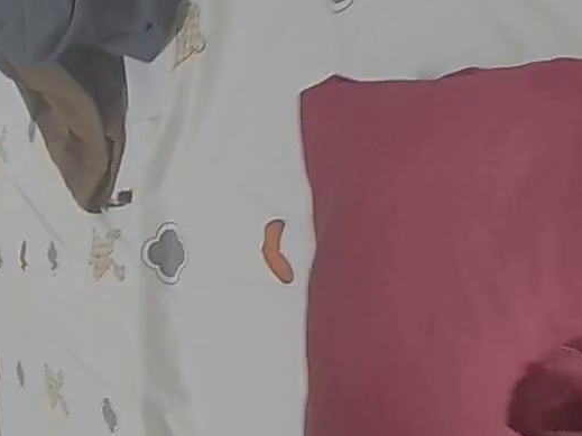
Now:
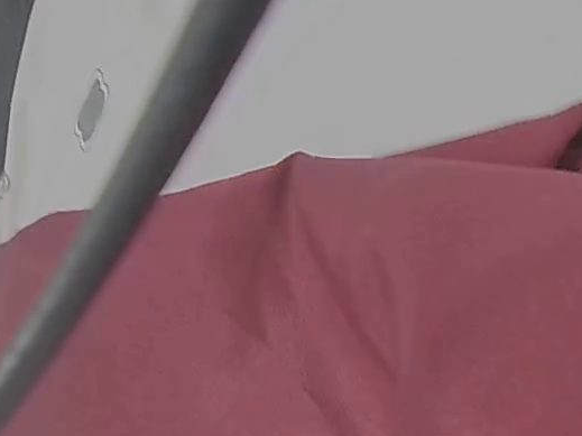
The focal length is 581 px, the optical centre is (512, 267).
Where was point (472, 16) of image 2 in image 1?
out of view
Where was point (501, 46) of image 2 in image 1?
out of view
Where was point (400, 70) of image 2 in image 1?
out of view
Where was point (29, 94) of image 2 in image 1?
out of view
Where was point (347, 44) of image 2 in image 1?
out of view
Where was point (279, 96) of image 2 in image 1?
out of view
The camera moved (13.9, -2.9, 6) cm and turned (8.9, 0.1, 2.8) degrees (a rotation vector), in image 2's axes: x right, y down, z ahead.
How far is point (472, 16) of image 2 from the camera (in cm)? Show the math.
In image 1: out of view, so can't triangulate
Depth ≈ 16.3 cm
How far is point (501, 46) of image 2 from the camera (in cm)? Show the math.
In image 1: out of view, so can't triangulate
Depth ≈ 15.7 cm
